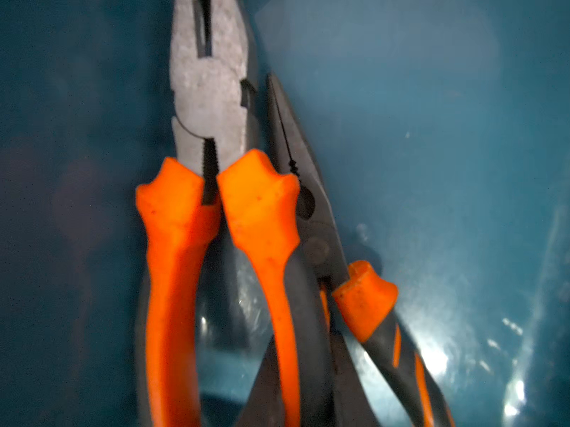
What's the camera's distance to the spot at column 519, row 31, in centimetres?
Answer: about 7.1 centimetres
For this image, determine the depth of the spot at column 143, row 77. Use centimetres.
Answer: about 8.2 centimetres
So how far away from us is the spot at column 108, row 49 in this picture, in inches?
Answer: about 2.8 inches
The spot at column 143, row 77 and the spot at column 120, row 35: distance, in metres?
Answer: about 0.011 metres
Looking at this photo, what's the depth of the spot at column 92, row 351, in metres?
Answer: about 0.080 metres
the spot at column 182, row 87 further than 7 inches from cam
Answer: no
